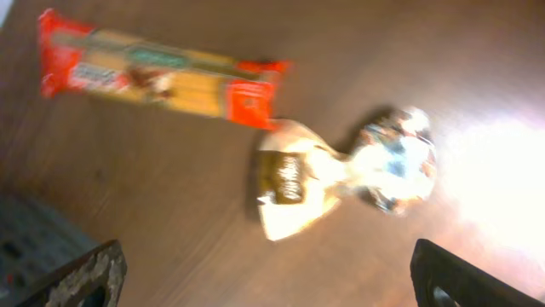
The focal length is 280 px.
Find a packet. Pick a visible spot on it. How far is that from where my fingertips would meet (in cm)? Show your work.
Where the fingertips would meet: pixel (269, 254), depth ≈ 9.5 cm
Packet: pixel (99, 60), depth ≈ 32.7 cm
Ahead = object depth − fingertip depth = 32.7 − 9.5 = 23.2 cm
Right of the fingertips ≈ -20.4 cm
Down from the fingertips ≈ -14.4 cm
Total distance = √(ahead² + right² + down²) = √(23.2² + (-20.4)² + (-14.4)²) = 34.1 cm
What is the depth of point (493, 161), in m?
0.342
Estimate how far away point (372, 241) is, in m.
0.374
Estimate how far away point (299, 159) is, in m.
0.329
